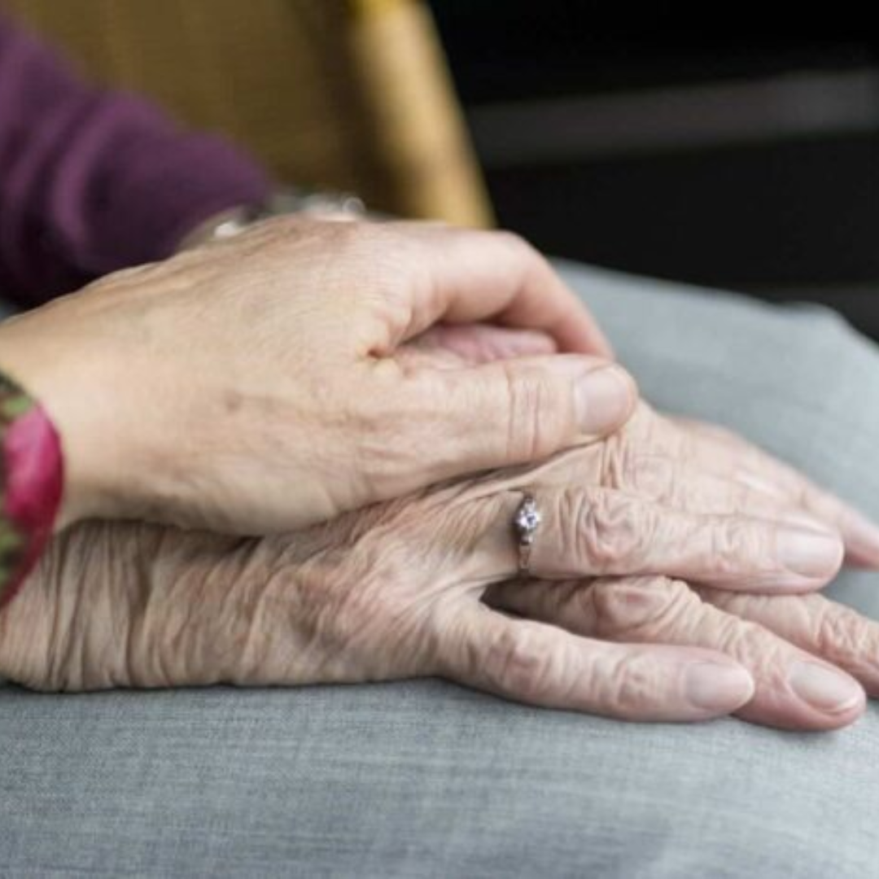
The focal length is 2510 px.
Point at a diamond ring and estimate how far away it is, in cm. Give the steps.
Pixel: (526, 531)
Edge pixels: (522, 575), (528, 494)
Apparent size = sqrt((528 - 522)**2 + (575 - 494)**2) = 81 px
Actual size ~ 1.8 cm
Distance = focal length * actual size / apparent size = 2510 * 1.8 / 81 = 55.8 cm
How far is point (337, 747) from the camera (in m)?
0.530
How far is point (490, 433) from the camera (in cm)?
55.4
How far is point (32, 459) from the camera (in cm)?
50.8
